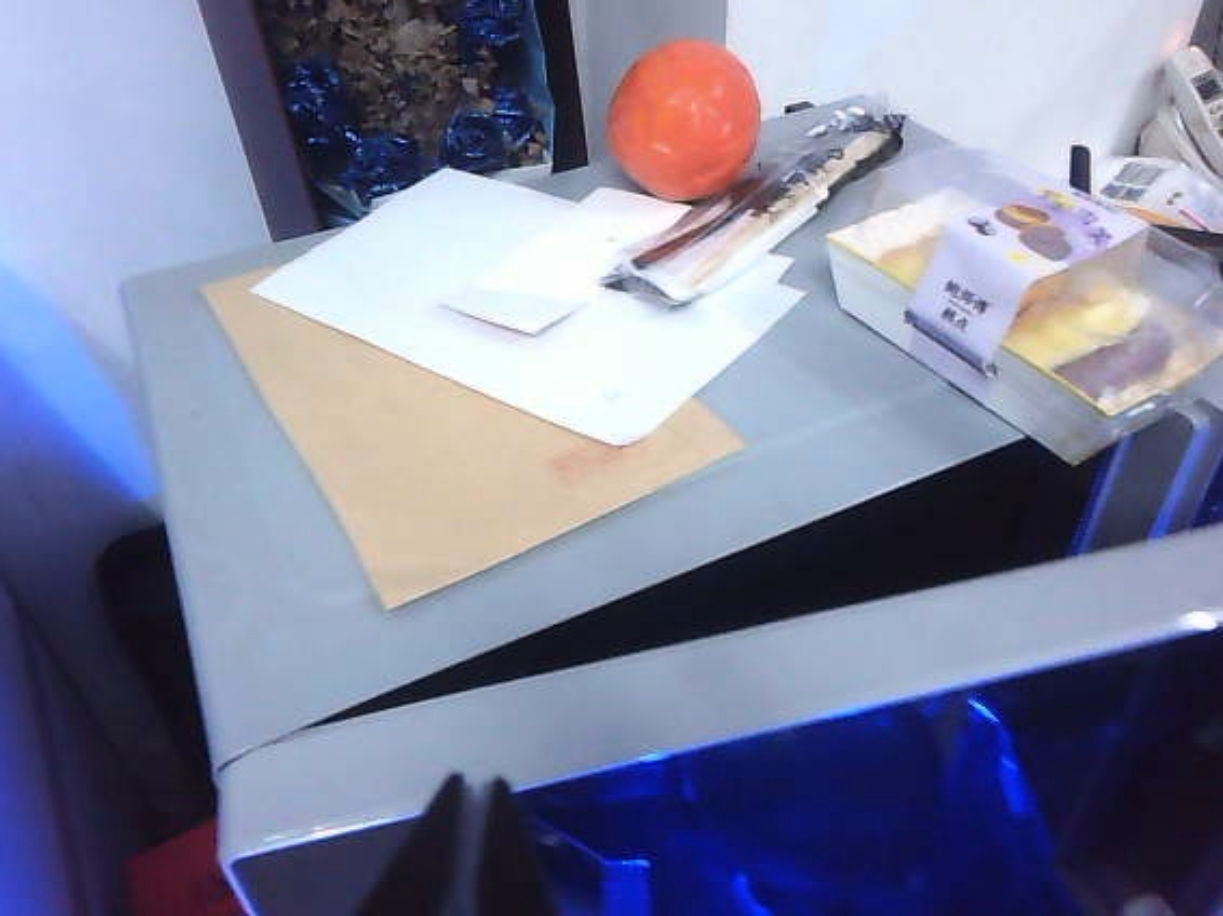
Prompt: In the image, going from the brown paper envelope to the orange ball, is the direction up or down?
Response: up

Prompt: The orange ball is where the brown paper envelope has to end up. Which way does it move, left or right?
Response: right

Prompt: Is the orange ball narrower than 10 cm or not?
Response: yep

